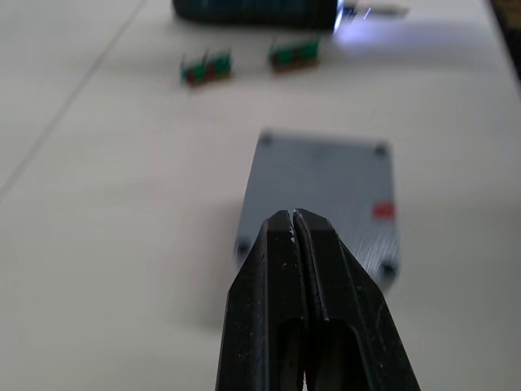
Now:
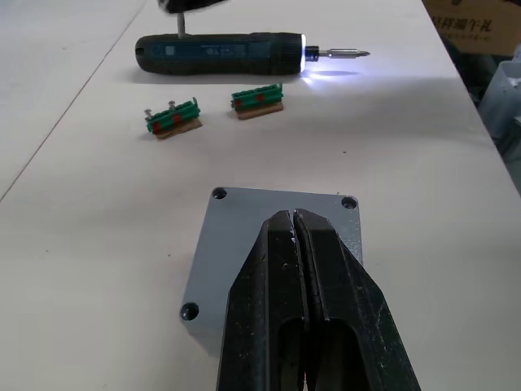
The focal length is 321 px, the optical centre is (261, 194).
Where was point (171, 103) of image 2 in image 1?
[205, 54]
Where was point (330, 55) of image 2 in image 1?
[369, 9]
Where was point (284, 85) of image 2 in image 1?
[320, 39]
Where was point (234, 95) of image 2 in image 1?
[269, 48]
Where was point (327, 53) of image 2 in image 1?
[366, 7]
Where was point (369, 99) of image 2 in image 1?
[406, 56]
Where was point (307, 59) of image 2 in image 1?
[344, 13]
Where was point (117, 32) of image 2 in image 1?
out of view
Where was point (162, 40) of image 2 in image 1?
out of view
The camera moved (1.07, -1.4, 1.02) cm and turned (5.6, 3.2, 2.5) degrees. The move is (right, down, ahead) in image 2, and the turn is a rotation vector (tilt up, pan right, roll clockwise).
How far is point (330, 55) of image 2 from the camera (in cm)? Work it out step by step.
Match in image 1: (369, 9)
Lens distortion: small
Without the rotation = (369, 9) rotated by (-5.6, -3.2, -2.5) degrees = (338, 47)
Shift in x = 338 - 330 = 8 px, too small to triangulate
Depth ≈ 33.5 cm
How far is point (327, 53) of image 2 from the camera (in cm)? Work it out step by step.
Match in image 1: (366, 7)
Lens distortion: small
Without the rotation = (366, 7) rotated by (-5.6, -3.2, -2.5) degrees = (335, 46)
Shift in x = 335 - 327 = 8 px, too small to triangulate
Depth ≈ 33.5 cm
